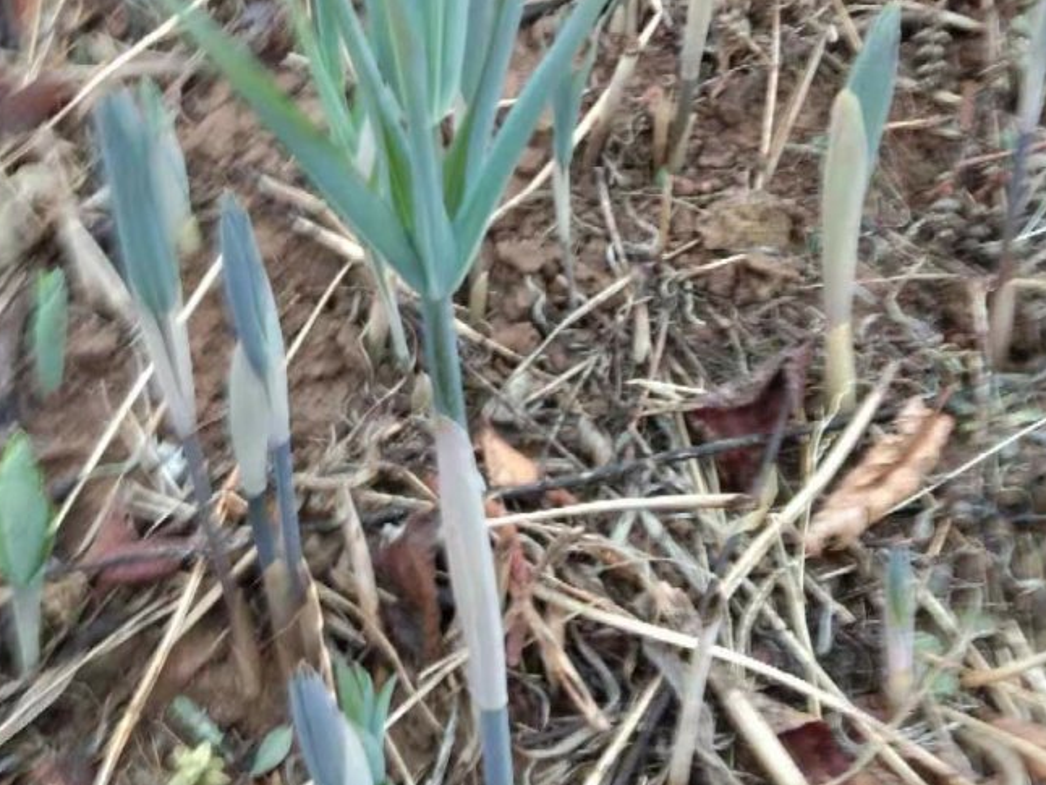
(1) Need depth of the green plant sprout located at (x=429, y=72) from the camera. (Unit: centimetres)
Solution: Roughly 42.4 centimetres.
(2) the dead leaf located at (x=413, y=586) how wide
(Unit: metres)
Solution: My estimate is 0.013 metres.
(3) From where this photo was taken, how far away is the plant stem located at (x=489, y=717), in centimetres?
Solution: 48.4 centimetres, roughly.
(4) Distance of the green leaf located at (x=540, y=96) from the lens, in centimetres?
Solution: 44.0 centimetres.
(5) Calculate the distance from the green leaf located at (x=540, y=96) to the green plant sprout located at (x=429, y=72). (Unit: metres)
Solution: Estimated: 0.026 metres.
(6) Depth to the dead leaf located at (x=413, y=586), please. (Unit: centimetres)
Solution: The dead leaf located at (x=413, y=586) sits about 59.5 centimetres away.
